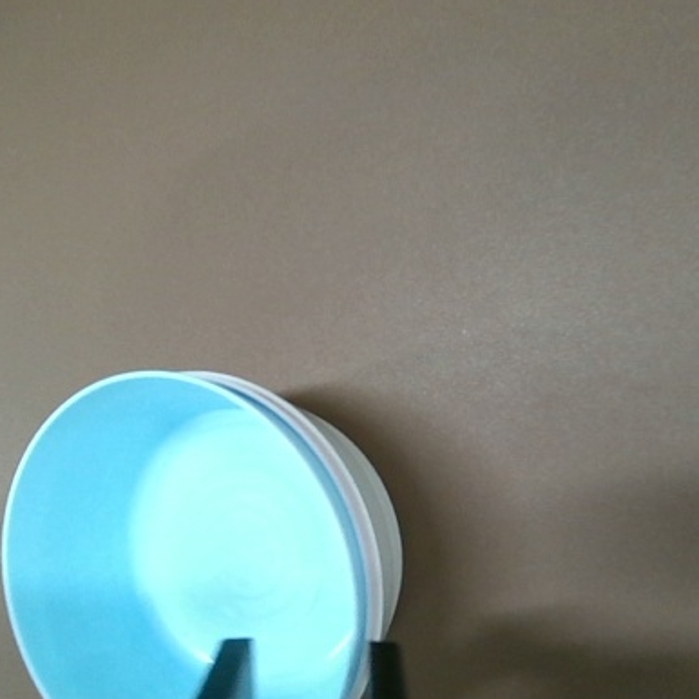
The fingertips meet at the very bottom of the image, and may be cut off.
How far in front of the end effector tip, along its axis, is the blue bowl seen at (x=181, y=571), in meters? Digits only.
0.081
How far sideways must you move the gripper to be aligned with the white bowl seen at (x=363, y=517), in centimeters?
right 1.2
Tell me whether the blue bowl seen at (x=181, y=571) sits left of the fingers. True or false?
True.
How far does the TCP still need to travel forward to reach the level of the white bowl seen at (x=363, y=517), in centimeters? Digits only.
2.8
